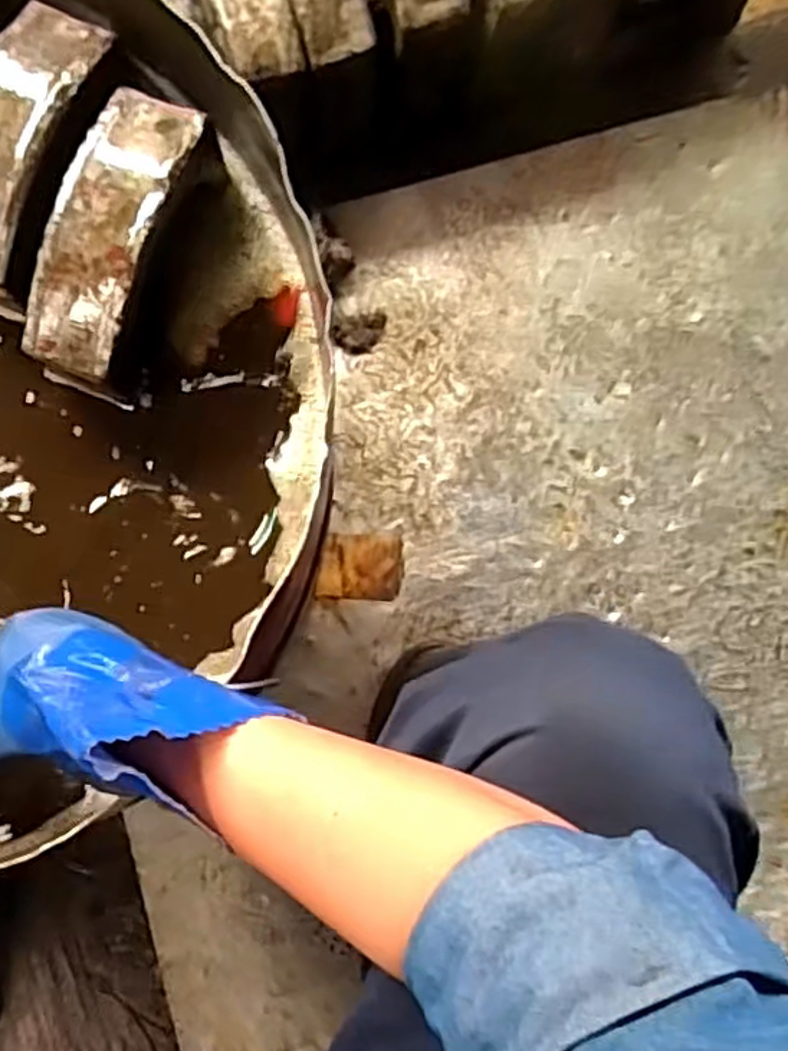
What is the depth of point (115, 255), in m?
0.485
